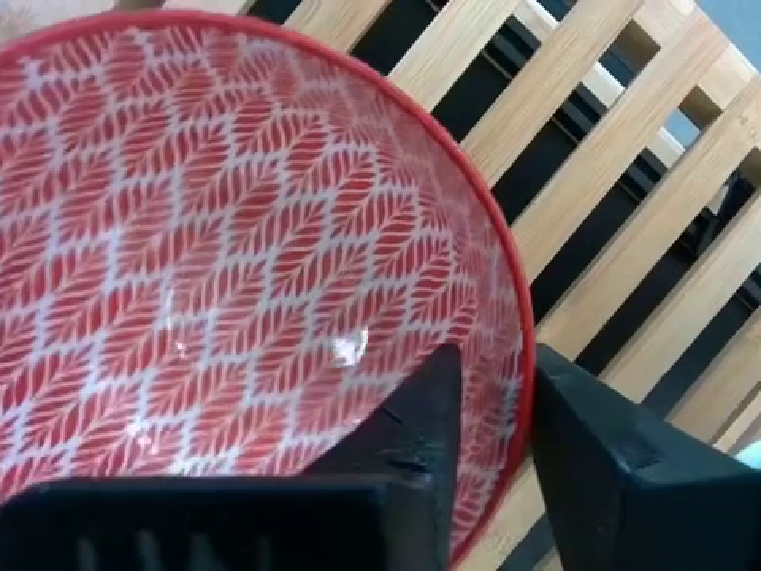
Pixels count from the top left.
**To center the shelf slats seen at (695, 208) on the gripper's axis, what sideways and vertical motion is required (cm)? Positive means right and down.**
(6.3, -2.2)

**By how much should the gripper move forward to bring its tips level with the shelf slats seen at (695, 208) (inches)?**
2.3

